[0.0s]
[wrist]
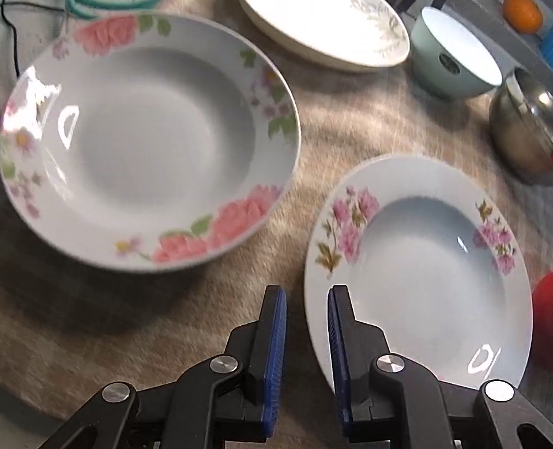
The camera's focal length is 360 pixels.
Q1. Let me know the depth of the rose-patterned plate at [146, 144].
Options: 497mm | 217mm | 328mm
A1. 217mm

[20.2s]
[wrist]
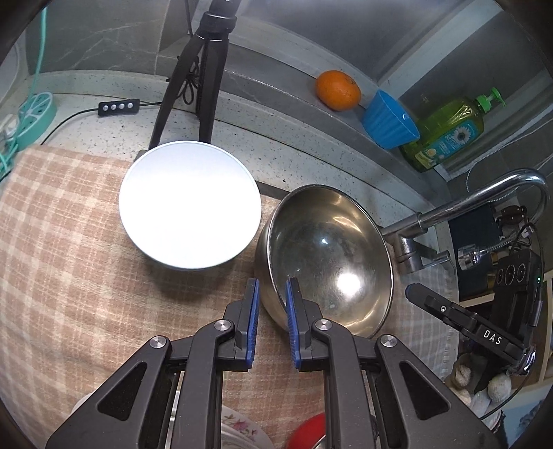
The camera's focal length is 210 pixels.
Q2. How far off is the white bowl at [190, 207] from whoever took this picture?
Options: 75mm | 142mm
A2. 142mm

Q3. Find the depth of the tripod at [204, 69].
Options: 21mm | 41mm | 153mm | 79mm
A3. 153mm

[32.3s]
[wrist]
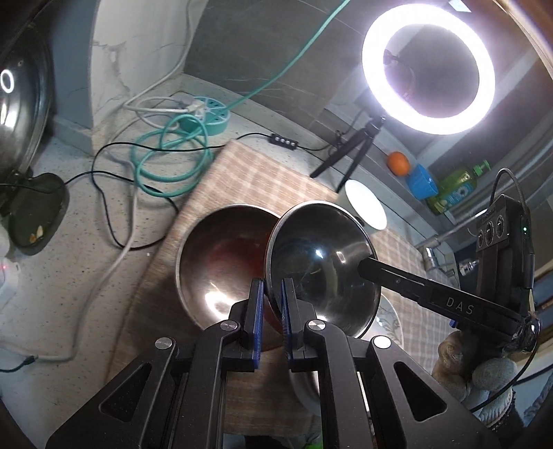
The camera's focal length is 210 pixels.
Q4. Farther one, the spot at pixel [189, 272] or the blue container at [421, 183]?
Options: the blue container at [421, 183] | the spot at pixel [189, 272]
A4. the blue container at [421, 183]

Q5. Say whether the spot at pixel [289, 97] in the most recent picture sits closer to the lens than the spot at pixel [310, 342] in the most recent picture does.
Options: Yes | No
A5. No

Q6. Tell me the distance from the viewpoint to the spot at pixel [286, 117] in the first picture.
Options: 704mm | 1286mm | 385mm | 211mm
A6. 211mm

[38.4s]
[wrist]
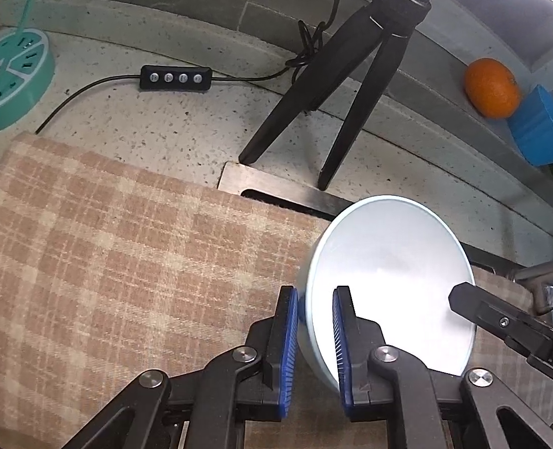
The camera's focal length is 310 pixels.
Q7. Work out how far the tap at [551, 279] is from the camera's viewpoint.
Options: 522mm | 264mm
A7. 264mm

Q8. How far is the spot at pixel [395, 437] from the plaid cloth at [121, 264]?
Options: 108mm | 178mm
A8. 178mm

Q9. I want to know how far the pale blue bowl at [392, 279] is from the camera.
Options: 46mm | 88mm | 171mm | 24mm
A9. 171mm

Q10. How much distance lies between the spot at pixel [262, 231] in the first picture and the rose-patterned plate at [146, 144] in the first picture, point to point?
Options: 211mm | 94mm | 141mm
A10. 94mm

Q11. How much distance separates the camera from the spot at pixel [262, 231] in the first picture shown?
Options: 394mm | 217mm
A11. 217mm

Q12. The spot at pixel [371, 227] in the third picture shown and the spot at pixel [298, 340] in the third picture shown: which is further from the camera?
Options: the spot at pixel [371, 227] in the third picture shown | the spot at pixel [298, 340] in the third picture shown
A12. the spot at pixel [371, 227] in the third picture shown

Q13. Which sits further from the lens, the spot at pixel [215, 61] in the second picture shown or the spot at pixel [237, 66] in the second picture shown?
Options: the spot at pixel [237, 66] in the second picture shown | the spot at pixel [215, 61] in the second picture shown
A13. the spot at pixel [237, 66] in the second picture shown

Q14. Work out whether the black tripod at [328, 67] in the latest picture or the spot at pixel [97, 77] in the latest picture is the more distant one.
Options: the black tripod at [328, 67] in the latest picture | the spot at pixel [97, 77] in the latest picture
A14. the spot at pixel [97, 77] in the latest picture

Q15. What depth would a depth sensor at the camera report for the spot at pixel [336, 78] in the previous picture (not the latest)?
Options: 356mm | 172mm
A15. 356mm

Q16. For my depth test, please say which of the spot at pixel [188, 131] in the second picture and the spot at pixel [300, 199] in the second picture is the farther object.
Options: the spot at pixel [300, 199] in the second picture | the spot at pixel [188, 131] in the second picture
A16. the spot at pixel [188, 131] in the second picture

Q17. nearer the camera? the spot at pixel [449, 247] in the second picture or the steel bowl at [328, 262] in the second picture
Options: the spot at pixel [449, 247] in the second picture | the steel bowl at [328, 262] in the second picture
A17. the steel bowl at [328, 262] in the second picture

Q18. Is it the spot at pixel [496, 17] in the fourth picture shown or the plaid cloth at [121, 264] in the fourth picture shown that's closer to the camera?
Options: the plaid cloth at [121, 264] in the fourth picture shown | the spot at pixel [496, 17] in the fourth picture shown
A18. the plaid cloth at [121, 264] in the fourth picture shown

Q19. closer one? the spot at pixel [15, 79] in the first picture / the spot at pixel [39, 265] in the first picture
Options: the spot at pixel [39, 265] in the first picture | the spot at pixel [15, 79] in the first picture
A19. the spot at pixel [39, 265] in the first picture

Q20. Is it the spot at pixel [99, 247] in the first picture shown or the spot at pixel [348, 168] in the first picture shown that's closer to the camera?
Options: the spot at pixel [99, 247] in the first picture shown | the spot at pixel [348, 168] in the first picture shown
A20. the spot at pixel [99, 247] in the first picture shown

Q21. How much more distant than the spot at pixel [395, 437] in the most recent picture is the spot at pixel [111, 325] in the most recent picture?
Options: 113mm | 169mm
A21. 113mm

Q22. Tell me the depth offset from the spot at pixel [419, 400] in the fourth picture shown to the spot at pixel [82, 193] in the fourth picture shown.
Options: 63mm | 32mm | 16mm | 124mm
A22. 124mm

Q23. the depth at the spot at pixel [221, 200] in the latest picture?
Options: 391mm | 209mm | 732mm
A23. 209mm

